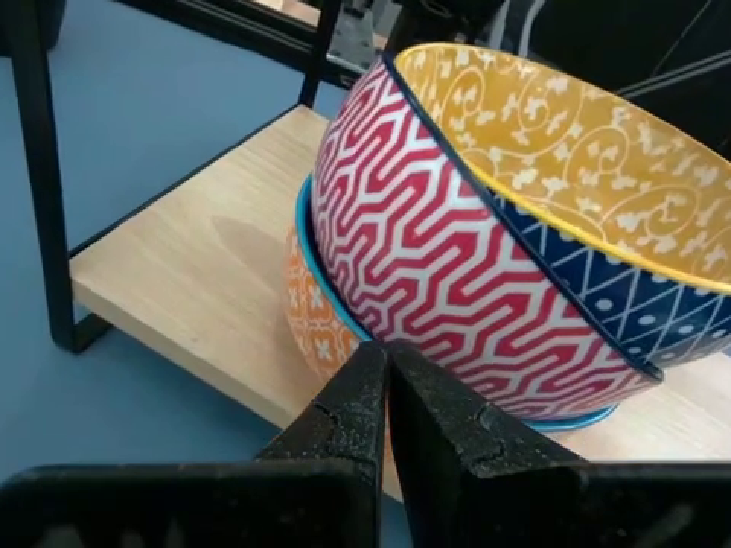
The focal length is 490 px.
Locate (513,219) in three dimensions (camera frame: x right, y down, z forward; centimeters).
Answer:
(2.9, -1.1, 9.8)

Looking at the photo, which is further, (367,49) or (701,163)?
(367,49)

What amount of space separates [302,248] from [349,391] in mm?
67

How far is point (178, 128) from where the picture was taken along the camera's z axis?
1.061 ft

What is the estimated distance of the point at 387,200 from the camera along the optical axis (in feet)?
0.365

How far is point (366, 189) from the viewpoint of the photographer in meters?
0.115

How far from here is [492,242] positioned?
0.327 feet

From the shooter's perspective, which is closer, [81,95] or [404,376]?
[404,376]

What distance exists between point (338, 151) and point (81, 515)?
10.5 cm

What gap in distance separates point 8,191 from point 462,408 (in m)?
0.255

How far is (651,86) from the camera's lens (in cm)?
48.7

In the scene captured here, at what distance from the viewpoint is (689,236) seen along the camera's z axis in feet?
0.557

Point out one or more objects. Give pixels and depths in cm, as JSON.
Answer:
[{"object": "top bowl", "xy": [533, 289], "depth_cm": 10.0}]

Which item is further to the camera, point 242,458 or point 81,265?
point 242,458

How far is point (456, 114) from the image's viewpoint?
180mm

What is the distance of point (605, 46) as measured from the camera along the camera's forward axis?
351.5 cm

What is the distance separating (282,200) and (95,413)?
12.4cm

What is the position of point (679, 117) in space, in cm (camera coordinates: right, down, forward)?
(31.3, -15.6, 50.7)
